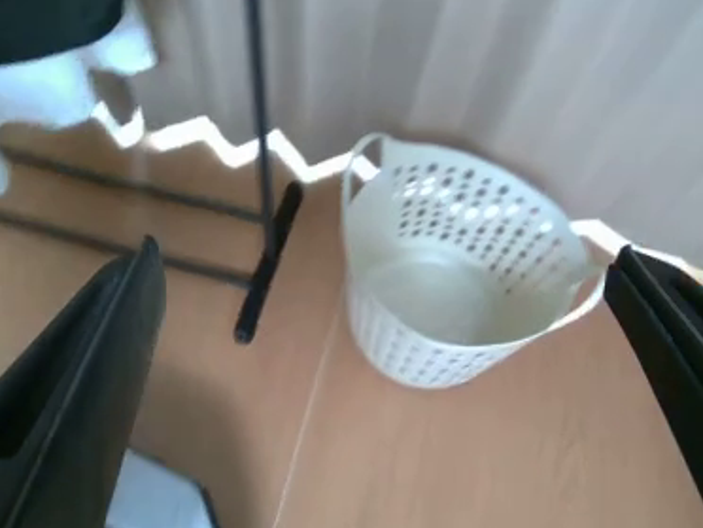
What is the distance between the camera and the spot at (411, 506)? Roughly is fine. 111 centimetres
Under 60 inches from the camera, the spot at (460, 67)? yes
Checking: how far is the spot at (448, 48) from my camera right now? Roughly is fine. 113 centimetres
